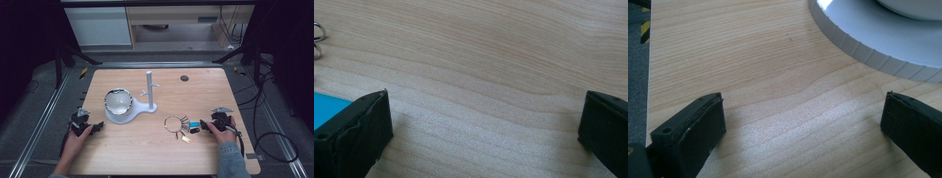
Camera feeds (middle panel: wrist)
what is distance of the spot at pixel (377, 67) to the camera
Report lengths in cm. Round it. 11 centimeters
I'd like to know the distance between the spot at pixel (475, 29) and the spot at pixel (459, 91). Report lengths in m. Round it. 0.05 meters
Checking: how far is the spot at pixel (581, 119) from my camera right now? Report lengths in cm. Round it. 8 centimeters
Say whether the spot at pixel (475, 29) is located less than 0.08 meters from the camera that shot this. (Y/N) N
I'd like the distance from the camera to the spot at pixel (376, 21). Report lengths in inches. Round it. 5 inches
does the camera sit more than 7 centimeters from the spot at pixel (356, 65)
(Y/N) Y
